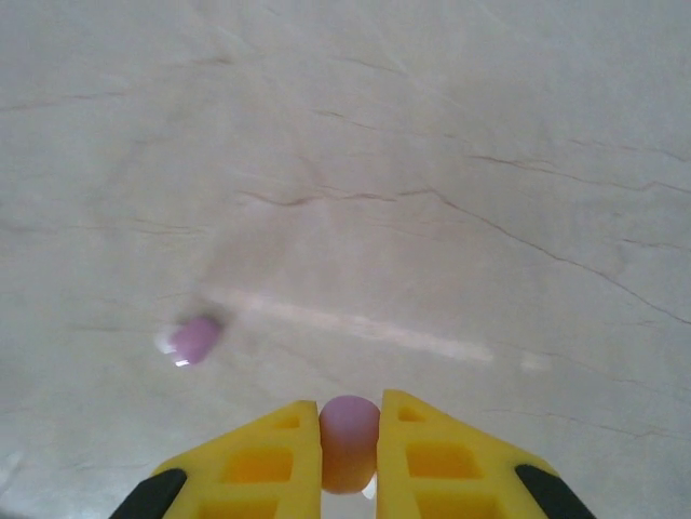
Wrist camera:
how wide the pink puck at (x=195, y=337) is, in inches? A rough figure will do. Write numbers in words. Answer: One inch.
